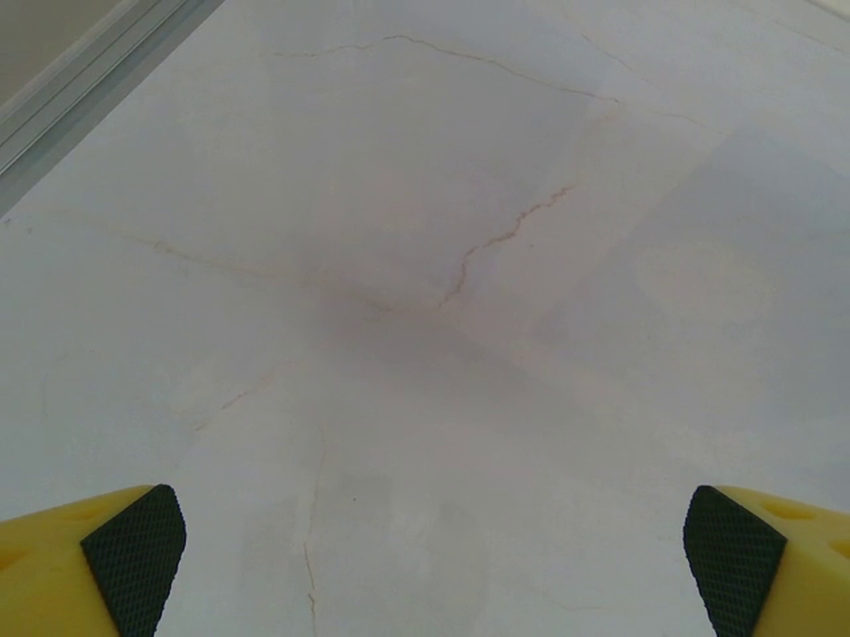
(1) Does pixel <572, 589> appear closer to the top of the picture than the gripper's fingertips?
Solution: no
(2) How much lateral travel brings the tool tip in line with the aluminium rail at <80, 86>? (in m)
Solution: left by 0.175
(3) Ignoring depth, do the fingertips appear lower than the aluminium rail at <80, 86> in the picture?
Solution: yes
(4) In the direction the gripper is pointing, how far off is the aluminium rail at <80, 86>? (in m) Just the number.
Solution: 0.211
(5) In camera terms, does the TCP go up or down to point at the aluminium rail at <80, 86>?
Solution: up
